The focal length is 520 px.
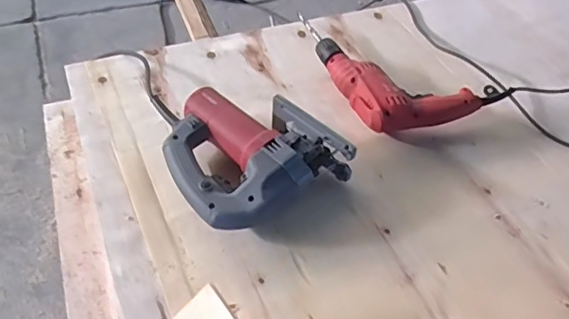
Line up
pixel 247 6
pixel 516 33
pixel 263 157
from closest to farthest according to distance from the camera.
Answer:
pixel 263 157, pixel 516 33, pixel 247 6

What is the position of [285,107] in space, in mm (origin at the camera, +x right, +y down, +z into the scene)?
(2, -78, 773)

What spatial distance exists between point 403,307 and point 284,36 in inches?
22.02

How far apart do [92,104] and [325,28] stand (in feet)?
1.496

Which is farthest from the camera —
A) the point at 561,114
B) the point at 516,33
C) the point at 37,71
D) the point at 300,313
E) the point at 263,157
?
the point at 37,71

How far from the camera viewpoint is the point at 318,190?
2.482ft

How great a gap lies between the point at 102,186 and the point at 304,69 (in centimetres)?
39.7

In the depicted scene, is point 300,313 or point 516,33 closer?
point 300,313

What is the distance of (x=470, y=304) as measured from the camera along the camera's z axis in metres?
0.661

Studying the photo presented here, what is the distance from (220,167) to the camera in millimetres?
769

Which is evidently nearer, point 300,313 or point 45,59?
point 300,313

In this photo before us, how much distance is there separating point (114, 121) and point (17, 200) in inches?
14.11

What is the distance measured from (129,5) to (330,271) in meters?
1.105

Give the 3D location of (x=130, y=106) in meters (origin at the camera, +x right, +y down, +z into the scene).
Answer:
(-0.254, -0.087, 0.858)

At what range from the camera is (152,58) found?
940mm

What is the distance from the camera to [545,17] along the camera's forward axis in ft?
3.541

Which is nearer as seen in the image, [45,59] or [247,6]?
[45,59]

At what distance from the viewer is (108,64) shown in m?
0.919

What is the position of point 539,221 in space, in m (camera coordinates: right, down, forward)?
(0.366, 0.089, 0.751)

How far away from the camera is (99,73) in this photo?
0.902 m

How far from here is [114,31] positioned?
1404 mm

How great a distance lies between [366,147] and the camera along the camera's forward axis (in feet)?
2.665

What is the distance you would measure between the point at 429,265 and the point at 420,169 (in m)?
0.165
